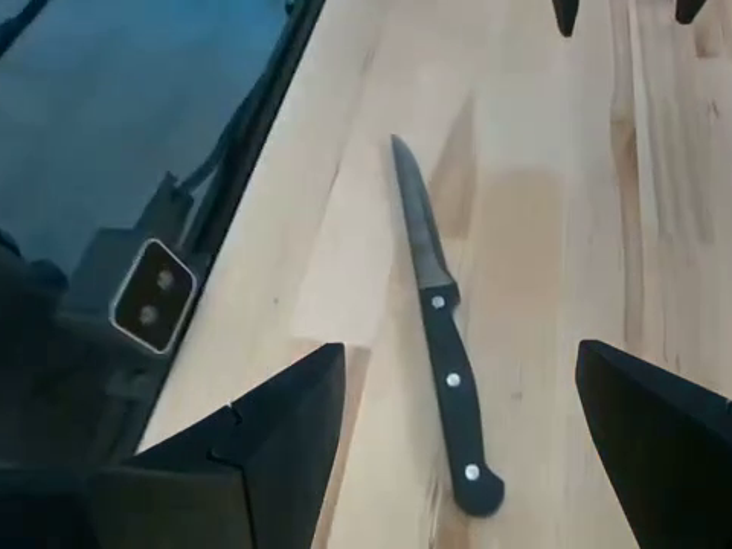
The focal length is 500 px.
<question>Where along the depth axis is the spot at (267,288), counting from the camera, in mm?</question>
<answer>About 267mm</answer>
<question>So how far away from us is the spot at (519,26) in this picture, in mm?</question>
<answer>About 347mm</answer>
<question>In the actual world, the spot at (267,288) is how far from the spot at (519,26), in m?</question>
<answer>About 0.262m</answer>
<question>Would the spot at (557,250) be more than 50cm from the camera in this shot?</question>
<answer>No</answer>
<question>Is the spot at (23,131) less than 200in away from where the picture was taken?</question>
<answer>Yes</answer>
